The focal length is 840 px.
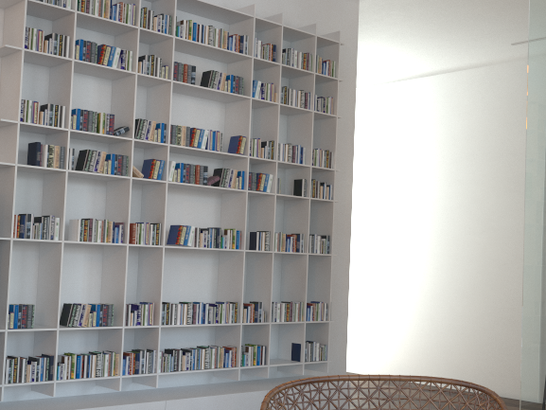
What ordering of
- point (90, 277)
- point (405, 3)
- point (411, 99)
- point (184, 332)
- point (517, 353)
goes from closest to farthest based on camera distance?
1. point (90, 277)
2. point (184, 332)
3. point (405, 3)
4. point (517, 353)
5. point (411, 99)

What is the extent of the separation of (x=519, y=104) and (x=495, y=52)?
47 centimetres

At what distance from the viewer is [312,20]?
17.3 ft

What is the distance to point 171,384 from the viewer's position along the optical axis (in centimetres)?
453

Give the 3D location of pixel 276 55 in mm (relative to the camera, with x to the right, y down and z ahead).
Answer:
(25, -858, 4826)

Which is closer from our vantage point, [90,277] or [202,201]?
[90,277]

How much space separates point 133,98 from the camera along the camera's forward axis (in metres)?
4.18

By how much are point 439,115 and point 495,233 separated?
1219mm

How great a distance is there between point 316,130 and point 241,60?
2.42 ft

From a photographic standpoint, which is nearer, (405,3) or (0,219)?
(0,219)

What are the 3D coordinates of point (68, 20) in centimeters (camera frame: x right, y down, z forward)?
(-96, -87, 403)

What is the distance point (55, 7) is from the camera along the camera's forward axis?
12.9 ft

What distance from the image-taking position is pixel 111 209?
4265 mm

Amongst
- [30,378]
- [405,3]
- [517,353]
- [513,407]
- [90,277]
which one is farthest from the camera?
[517,353]

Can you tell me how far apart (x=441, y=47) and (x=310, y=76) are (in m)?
2.07

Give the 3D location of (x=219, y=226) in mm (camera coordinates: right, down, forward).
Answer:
(-301, 124, 4766)

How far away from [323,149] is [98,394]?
1.97 metres

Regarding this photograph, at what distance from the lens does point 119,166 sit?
4.13 meters

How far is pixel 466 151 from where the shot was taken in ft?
23.3

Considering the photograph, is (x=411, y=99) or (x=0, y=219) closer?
(x=0, y=219)

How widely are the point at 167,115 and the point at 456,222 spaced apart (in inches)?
141

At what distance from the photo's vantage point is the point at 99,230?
4.05 m

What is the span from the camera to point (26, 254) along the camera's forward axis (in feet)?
13.3
